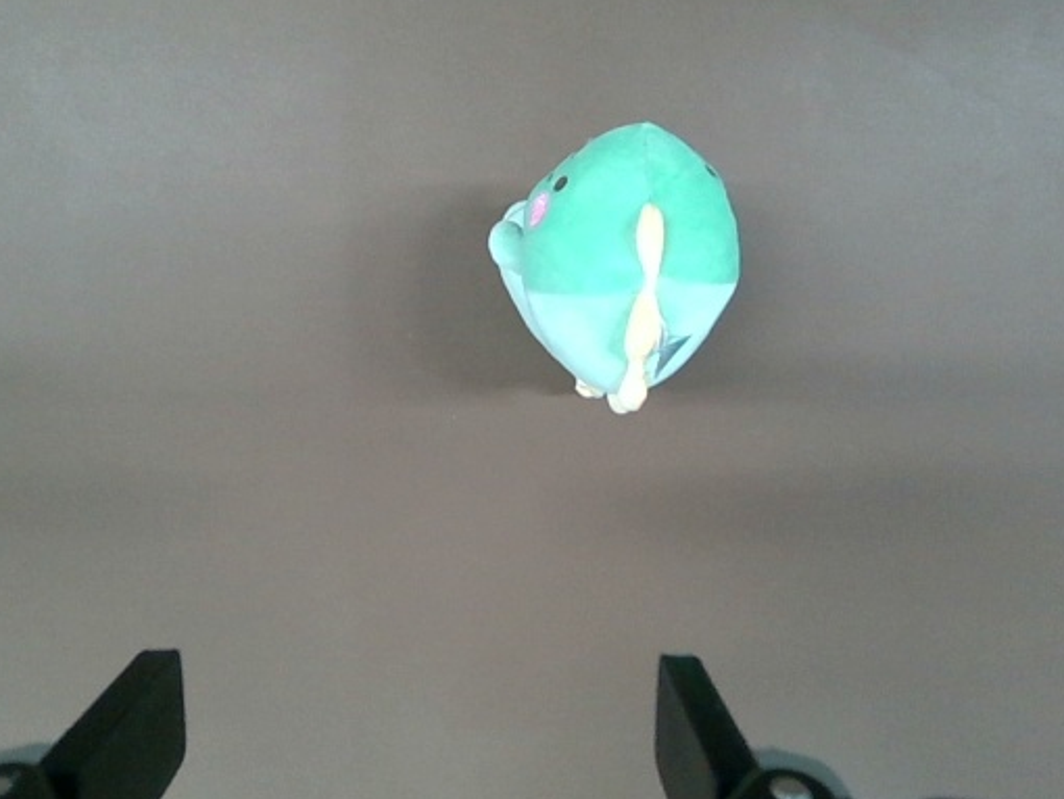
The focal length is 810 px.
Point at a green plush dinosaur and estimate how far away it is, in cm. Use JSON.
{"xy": [616, 257], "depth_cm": 35.1}
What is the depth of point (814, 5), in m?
0.493
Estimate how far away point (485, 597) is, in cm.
57.8
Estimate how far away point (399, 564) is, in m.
0.574
